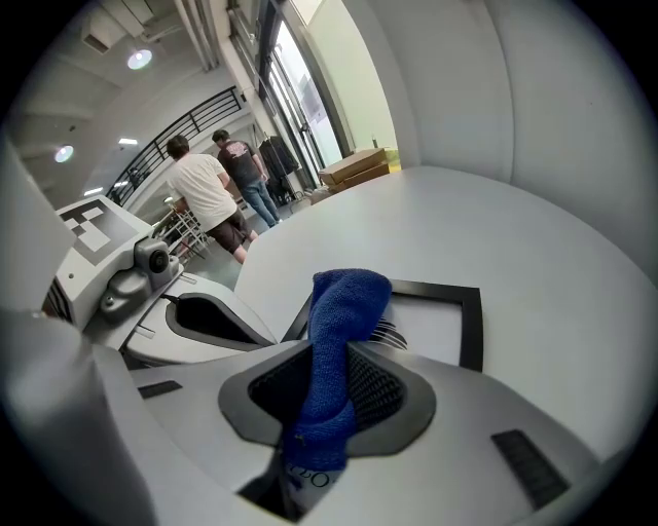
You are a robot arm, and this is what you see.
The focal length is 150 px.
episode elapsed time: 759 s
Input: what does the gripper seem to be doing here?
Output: handling a blue cloth at a table
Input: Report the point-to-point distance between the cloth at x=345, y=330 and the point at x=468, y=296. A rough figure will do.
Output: 99 mm.
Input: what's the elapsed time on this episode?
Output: The elapsed time is 759 s.
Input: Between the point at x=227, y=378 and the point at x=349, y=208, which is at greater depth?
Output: The point at x=349, y=208.
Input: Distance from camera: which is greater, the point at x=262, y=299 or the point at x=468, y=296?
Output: The point at x=262, y=299.
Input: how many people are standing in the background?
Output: two
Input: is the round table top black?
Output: no, it's white
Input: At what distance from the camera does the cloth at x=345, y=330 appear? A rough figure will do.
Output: 101 mm.
